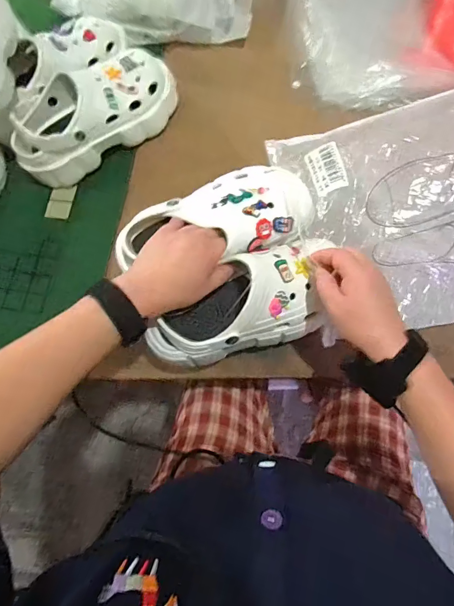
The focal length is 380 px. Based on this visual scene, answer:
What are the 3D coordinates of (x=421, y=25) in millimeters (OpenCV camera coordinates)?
(346, -491, 622)

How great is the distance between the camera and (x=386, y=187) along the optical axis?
0.417 meters

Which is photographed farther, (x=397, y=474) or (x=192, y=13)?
(x=192, y=13)

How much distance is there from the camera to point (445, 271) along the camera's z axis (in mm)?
450

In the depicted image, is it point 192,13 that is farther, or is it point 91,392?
point 91,392

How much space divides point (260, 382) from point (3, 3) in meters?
0.698

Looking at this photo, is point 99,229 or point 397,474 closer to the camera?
point 397,474

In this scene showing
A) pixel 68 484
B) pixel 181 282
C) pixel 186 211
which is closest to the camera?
pixel 181 282

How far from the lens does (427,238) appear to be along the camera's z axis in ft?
1.380

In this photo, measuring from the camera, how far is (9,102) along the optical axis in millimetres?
559

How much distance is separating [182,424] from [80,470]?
0.612 m

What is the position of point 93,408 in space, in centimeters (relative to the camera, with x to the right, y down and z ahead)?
(-39.8, 32.5, 124.6)

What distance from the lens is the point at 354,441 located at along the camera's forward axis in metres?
0.574

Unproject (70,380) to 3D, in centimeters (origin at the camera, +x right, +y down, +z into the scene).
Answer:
(-13.7, 6.9, 36.6)

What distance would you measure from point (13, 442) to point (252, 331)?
240 mm

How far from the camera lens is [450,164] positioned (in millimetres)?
393

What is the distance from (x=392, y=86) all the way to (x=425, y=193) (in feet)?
0.880

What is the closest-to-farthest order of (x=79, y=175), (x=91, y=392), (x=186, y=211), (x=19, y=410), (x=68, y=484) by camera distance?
(x=19, y=410)
(x=186, y=211)
(x=79, y=175)
(x=68, y=484)
(x=91, y=392)

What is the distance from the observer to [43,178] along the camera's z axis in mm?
606

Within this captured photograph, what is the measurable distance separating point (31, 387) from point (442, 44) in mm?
801

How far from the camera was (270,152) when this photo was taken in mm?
473

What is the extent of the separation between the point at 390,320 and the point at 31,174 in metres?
0.545

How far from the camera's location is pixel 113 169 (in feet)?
2.058
